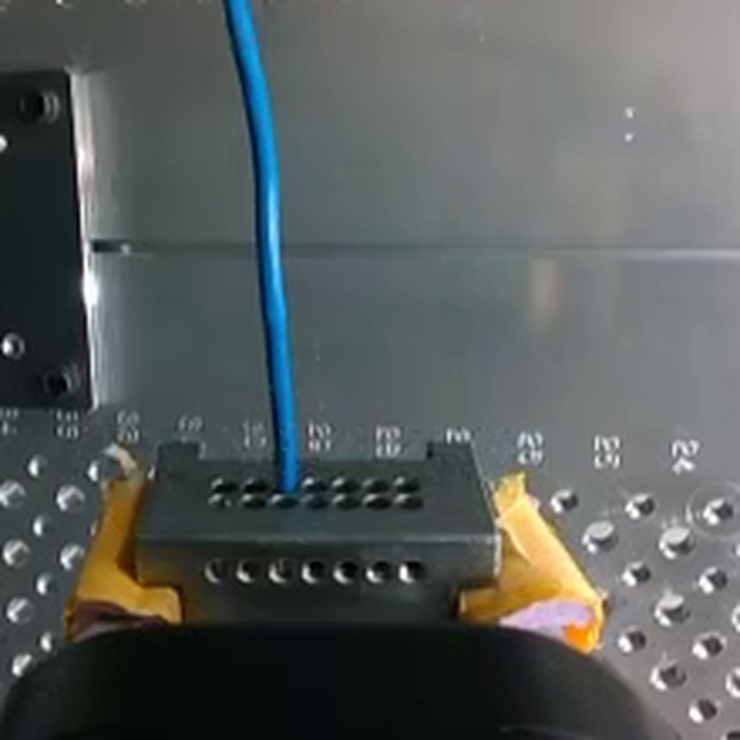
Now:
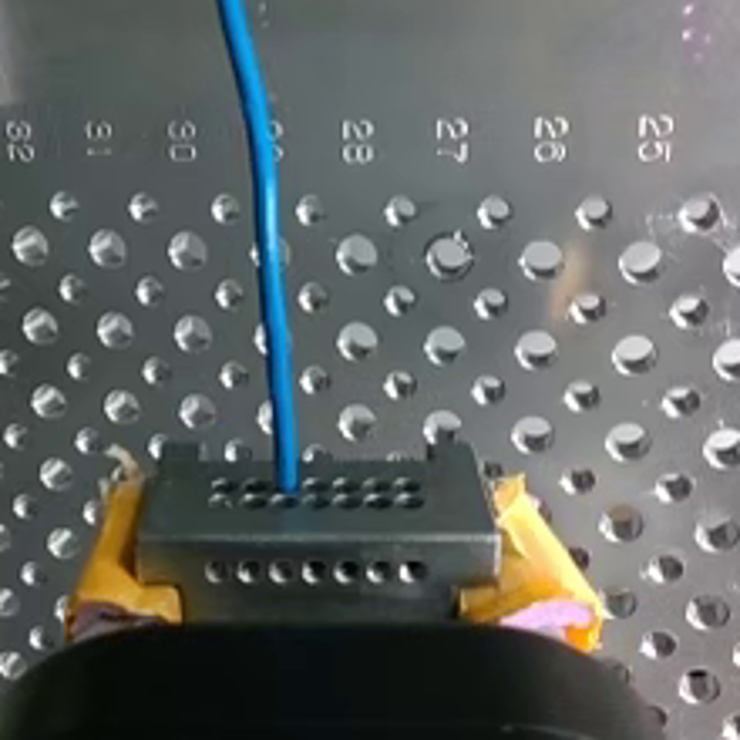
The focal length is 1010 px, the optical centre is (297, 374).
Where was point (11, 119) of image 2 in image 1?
[123, 409]
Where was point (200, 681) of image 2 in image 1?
on the gripper
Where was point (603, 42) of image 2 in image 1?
[568, 384]
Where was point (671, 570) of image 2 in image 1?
out of view
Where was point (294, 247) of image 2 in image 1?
hidden
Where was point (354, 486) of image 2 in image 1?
on the gripper
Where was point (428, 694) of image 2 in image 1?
on the gripper
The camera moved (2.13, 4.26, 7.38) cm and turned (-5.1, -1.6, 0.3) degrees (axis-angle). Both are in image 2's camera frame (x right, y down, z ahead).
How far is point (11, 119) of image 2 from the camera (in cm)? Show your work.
Match in image 1: (123, 409)
Lens distortion: small
With the camera's turn undone = (123, 409) rotated by (5.1, 1.6, -0.3) degrees = (152, 320)
Disparity in y = 320 - 119 = 201 px
Pixels from centre = 320 - 374 = -54 px
Depth = (focal length · move down - pixels from centre · move ahead) / disparity = (1010 · 4.26 - (-54) · 7.38) / 201 = (4302.6 - (-398.52)) / 201 = 4701.12 / 201 = 23.4 cm
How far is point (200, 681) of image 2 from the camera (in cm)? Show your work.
Match in image 1: it moves with the camera, so can't triangulate
Estimated depth ≈ 8.0 cm
